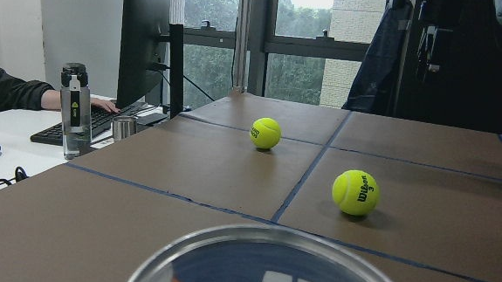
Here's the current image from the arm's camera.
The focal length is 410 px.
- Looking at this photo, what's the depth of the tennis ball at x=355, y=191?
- 593 millimeters
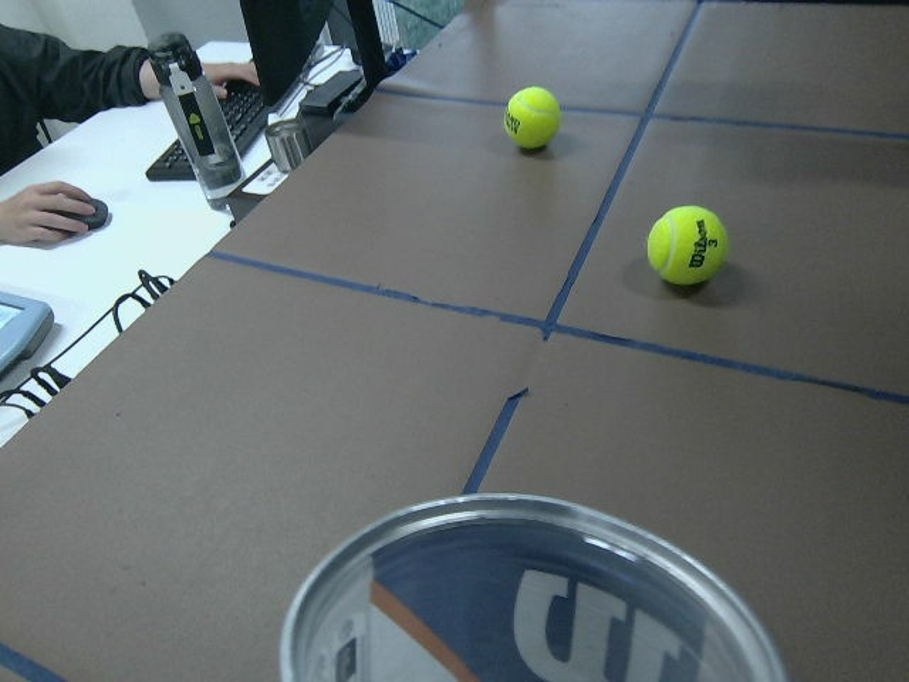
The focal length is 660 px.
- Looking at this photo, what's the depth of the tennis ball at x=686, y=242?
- 564 millimeters
